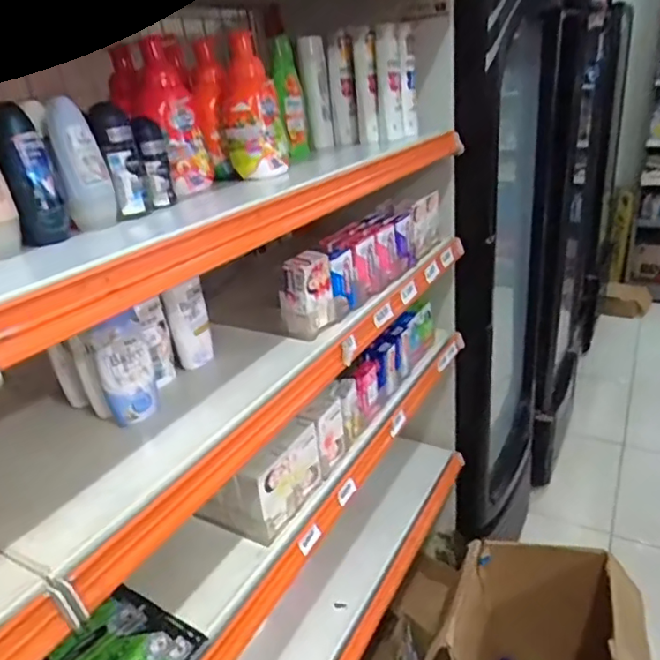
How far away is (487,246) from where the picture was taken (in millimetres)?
1127

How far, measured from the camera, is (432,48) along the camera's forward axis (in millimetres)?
1014

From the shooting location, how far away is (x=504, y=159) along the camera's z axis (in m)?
1.651

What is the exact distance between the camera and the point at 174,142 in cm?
61.3

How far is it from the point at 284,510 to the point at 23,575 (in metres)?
0.339

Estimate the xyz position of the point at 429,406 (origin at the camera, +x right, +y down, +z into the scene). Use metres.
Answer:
(0.239, 0.183, 1.330)

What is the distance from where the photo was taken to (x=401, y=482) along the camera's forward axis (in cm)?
133.0

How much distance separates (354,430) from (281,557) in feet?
0.750

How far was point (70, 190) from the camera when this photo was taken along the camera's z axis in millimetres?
479

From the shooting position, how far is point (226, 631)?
1.913 feet

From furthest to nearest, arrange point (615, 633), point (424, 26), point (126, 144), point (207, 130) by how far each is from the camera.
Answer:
point (424, 26) → point (615, 633) → point (207, 130) → point (126, 144)

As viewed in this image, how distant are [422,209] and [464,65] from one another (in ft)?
0.900

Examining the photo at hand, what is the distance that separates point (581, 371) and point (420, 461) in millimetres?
1718

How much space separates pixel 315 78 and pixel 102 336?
0.567m

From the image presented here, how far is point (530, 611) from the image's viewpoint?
3.446 feet

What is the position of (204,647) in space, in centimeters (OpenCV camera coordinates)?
(-12.7, 32.1, 56.0)

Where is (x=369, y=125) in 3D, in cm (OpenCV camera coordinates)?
(6.6, -34.1, 92.4)

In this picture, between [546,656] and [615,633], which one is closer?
[615,633]

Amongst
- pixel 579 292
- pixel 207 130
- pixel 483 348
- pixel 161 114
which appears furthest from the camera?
pixel 579 292

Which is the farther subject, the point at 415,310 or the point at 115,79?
the point at 415,310

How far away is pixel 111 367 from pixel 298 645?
0.622m

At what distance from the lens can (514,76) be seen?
4.823 ft

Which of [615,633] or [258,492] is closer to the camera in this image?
[258,492]
